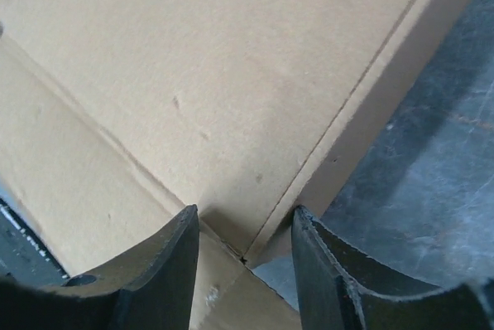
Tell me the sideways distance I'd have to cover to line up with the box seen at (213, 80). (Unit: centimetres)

left: 1.3

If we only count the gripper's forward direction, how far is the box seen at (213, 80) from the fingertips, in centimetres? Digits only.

4.9

